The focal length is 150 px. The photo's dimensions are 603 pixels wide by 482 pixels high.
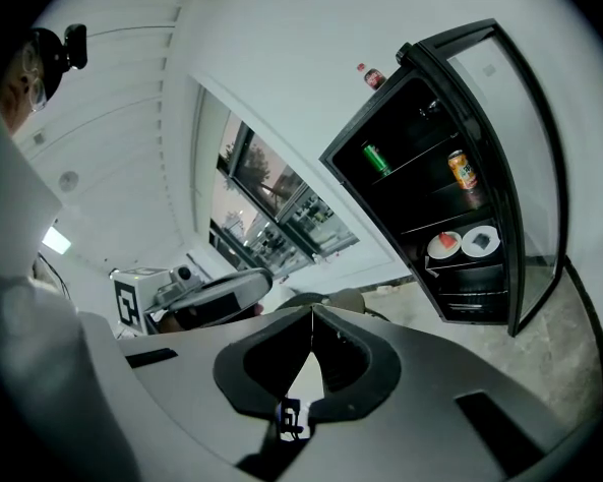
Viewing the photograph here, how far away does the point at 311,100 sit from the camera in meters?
0.57

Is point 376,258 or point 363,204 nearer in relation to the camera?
point 363,204

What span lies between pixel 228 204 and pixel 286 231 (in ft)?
3.36

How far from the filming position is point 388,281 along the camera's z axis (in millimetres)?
1078

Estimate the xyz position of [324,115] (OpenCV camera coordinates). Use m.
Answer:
(0.103, -0.593, 0.591)

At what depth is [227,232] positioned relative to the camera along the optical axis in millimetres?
2697

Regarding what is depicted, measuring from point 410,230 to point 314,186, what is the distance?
622 millimetres

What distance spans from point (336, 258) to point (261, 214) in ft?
3.13

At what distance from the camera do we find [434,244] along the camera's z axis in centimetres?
51.4

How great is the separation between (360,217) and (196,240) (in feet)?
13.47

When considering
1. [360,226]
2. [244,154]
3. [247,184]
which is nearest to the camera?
[360,226]

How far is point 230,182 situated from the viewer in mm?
1690

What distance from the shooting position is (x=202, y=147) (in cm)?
149.7

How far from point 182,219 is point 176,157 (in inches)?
64.20

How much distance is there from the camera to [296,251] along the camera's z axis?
1.95m

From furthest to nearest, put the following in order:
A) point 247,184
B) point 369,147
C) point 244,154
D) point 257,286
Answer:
point 247,184 > point 244,154 > point 369,147 > point 257,286

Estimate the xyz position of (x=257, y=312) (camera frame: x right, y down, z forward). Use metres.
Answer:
(-0.052, 0.084, 0.171)

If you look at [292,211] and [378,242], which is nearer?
[378,242]

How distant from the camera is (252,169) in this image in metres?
1.47

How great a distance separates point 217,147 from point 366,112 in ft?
5.58

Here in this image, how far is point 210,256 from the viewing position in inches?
143.23

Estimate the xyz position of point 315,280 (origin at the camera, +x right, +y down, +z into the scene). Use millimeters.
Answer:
(152, 425, 1637)

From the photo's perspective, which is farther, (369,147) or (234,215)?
(234,215)
